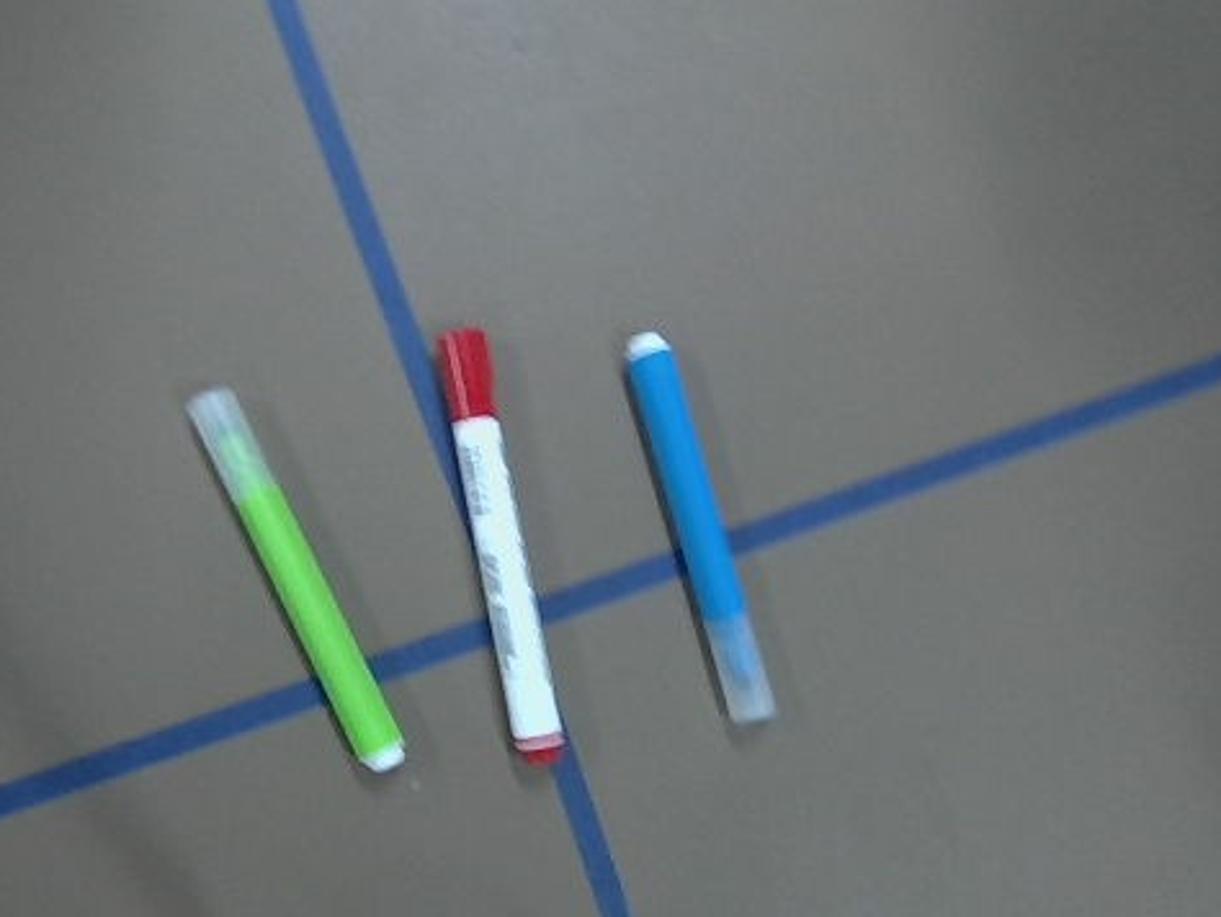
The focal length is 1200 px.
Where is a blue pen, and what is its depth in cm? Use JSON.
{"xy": [655, 379], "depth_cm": 40.6}
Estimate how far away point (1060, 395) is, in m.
0.435
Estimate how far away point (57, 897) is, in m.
0.382
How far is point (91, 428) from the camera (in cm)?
39.4
